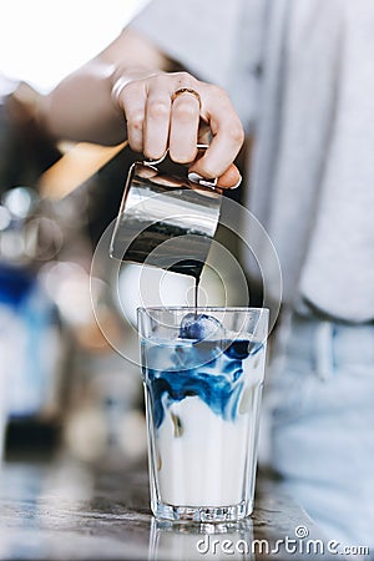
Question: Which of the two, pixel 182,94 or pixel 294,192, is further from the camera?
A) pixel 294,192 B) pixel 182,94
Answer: A) pixel 294,192

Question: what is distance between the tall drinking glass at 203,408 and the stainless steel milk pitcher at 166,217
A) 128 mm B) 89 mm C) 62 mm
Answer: A) 128 mm

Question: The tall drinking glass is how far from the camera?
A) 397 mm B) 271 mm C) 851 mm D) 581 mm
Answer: C) 851 mm

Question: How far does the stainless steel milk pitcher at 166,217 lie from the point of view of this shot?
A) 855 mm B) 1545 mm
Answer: A) 855 mm

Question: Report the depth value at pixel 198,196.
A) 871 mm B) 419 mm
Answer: A) 871 mm

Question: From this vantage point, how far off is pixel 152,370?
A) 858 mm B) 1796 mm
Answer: A) 858 mm

